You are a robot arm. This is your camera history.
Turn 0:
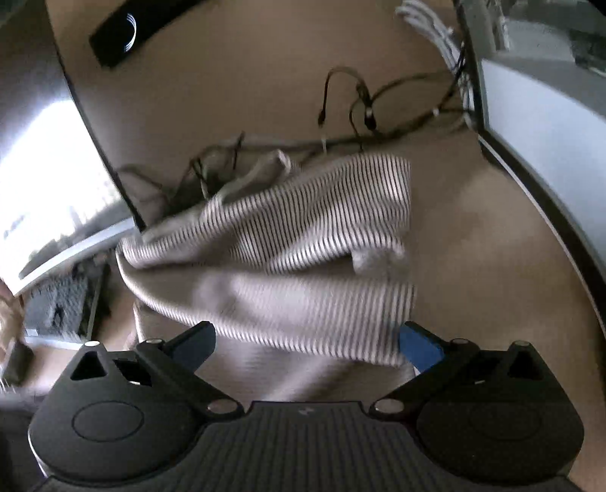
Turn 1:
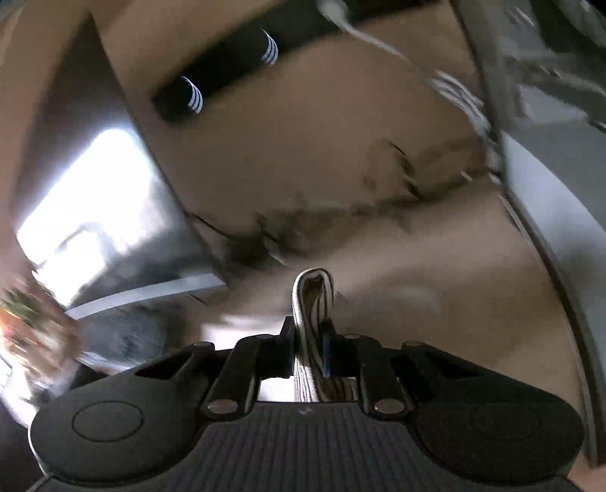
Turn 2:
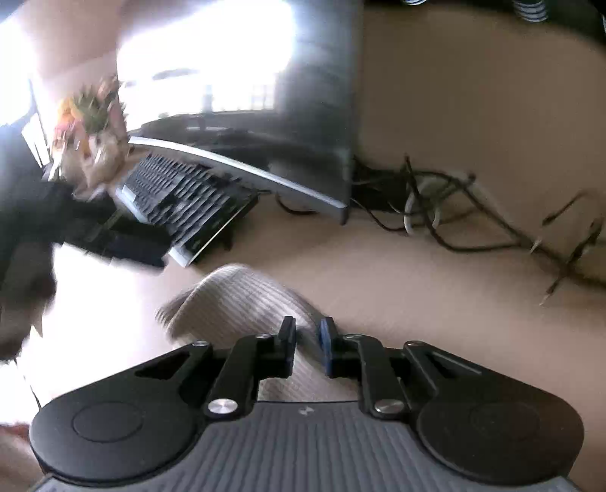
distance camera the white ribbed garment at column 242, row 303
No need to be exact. 6 inches
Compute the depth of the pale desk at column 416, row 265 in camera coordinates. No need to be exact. 11 inches
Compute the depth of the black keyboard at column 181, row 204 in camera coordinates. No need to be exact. 14 inches
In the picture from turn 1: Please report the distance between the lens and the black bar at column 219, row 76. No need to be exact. 14 inches
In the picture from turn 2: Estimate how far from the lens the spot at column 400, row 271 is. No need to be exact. 11 inches
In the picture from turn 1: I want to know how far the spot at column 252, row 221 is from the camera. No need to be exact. 21 inches
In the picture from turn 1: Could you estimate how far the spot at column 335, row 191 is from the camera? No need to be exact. 18 inches
